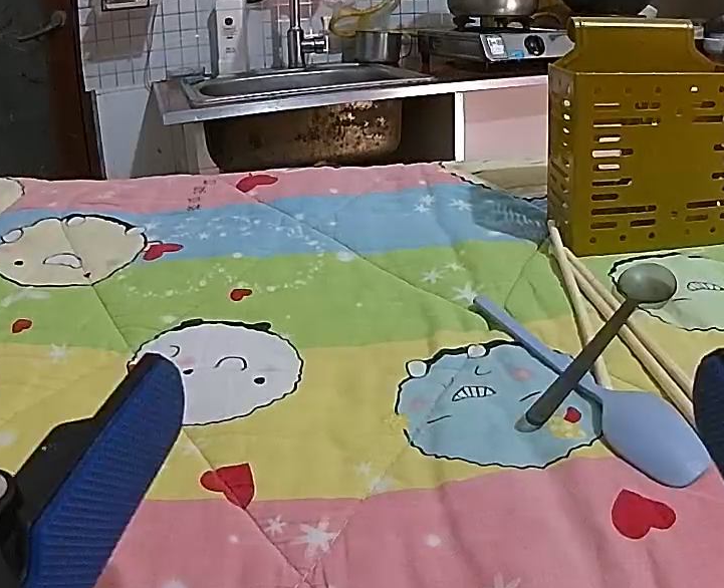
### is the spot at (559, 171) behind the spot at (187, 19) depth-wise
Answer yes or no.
no

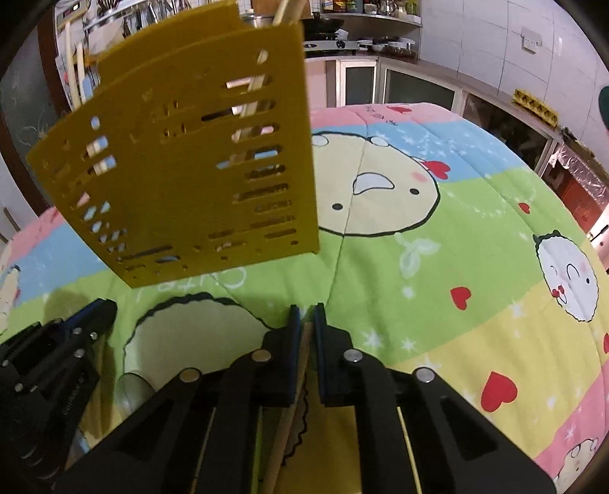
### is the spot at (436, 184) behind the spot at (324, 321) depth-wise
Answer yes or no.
yes

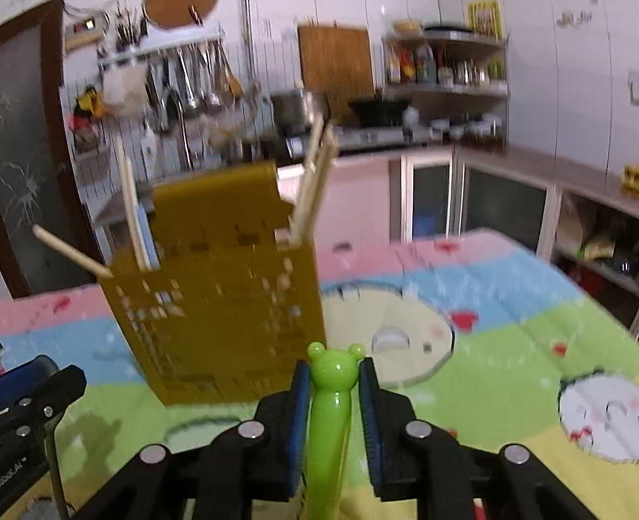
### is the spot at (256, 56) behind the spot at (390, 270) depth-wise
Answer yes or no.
yes

